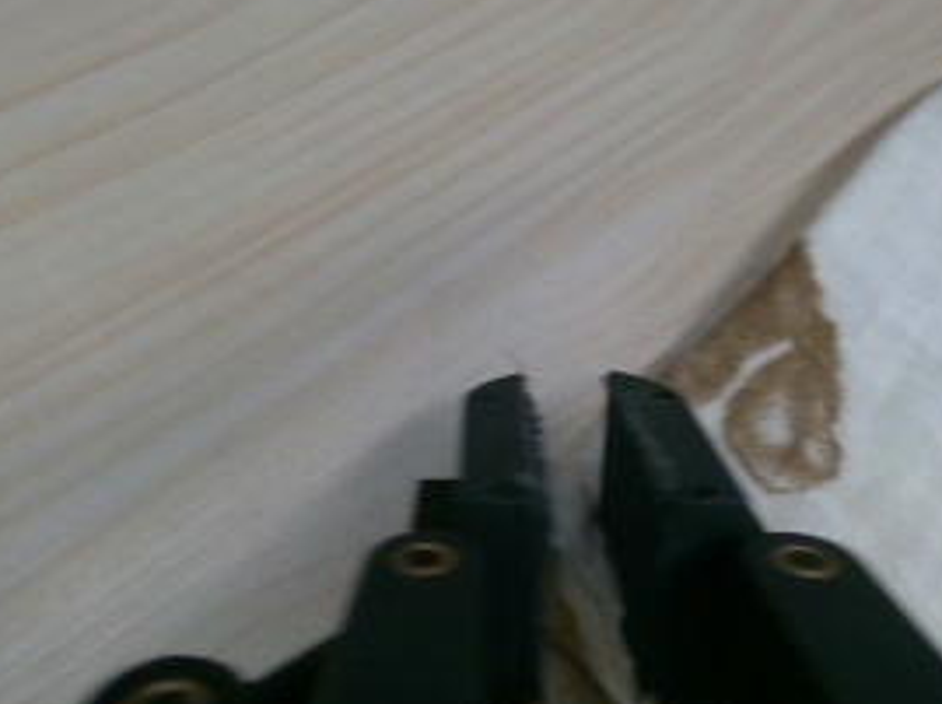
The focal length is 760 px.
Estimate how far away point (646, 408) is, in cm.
8.9
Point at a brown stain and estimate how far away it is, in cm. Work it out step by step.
Pixel: (782, 415)
Edges: (732, 314), (837, 422)
Span in the image = sqrt((837 - 732)^2 + (422 - 314)^2) = 151 px
Real span: about 2.1 cm
Depth = focal length * real span / span in the image = 760 * 2.1 / 151 = 10.6 cm
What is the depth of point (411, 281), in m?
0.128
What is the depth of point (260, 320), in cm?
12.2
